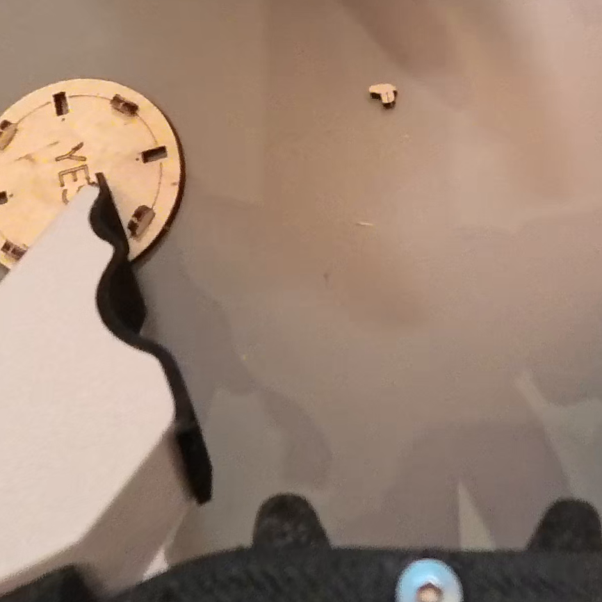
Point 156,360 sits 8.6 centimetres from the camera.
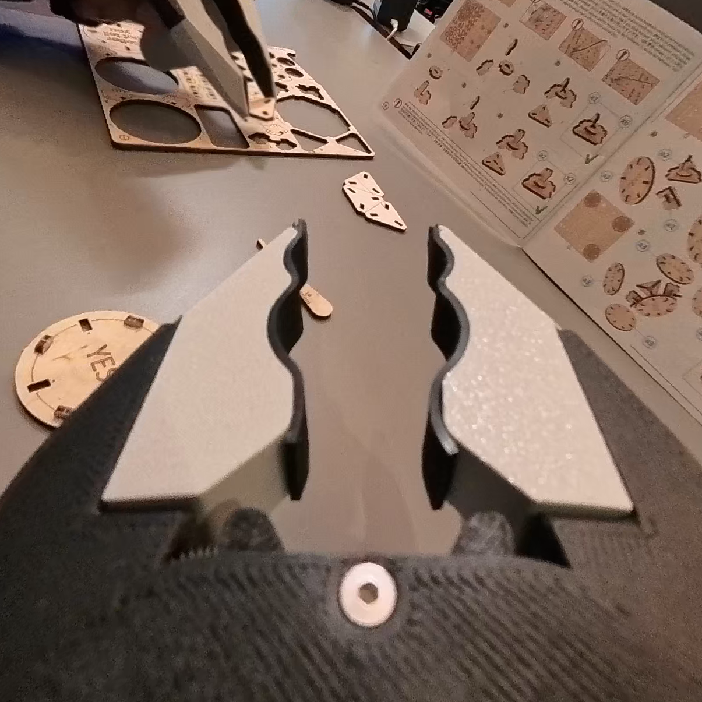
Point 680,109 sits 26.4 centimetres from the camera.
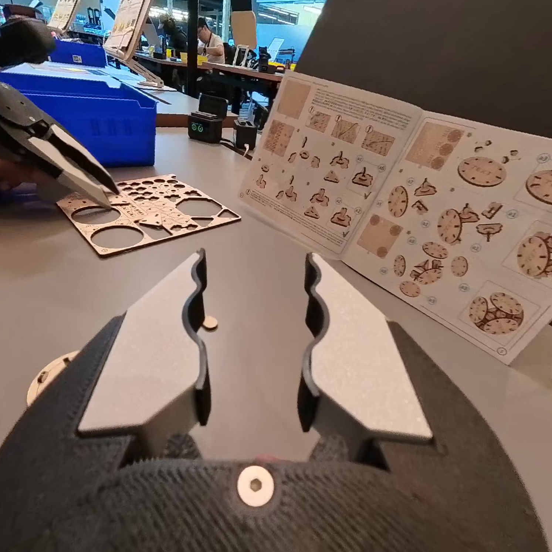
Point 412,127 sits 30.8 centimetres from the camera.
